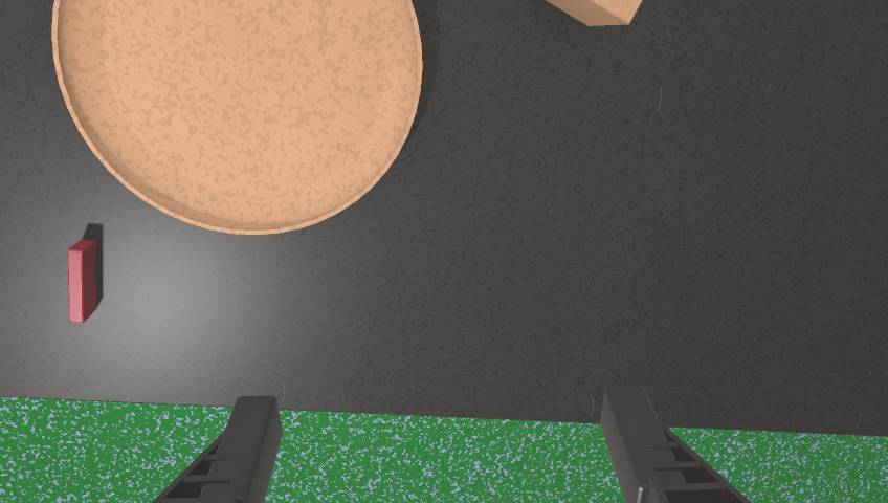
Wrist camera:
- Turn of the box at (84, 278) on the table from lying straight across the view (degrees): 82
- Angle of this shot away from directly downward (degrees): 19
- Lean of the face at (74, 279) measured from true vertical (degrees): 89
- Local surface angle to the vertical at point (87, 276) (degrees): 1
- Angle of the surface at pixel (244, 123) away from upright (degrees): 90
